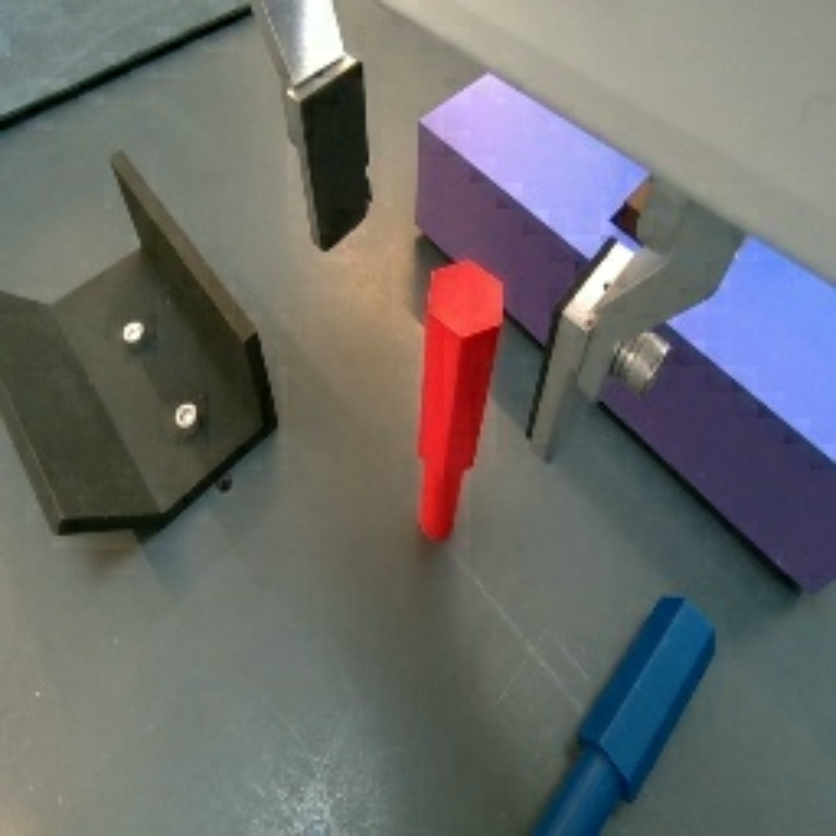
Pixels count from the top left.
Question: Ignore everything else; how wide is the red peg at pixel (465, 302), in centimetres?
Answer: 1.9cm.

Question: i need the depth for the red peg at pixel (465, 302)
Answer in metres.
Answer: 0.136m.

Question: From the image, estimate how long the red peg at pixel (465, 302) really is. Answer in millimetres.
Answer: 97mm.

